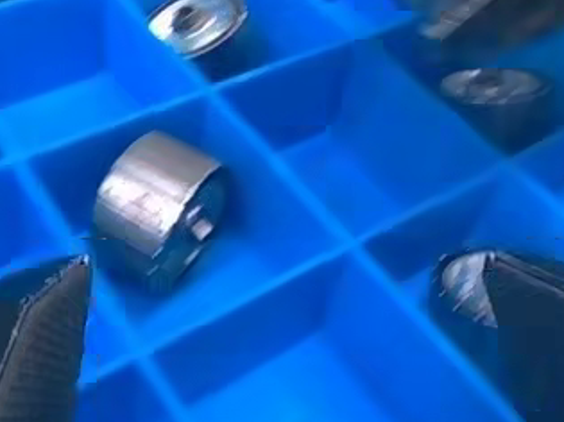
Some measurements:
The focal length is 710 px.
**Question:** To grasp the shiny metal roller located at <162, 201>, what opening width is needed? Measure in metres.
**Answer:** That'd be about 0.029 m.

